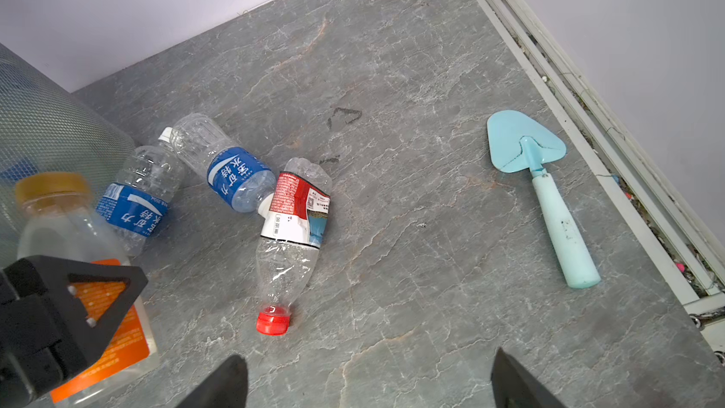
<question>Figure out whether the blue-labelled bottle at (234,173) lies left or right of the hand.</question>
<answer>left</answer>
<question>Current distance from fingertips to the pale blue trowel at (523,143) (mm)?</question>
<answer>281</answer>
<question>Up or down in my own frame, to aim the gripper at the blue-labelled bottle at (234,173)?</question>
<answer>down</answer>
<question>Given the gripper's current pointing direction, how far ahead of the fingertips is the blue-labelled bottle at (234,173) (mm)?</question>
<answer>246</answer>
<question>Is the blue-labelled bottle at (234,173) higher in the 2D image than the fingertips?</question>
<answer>yes</answer>
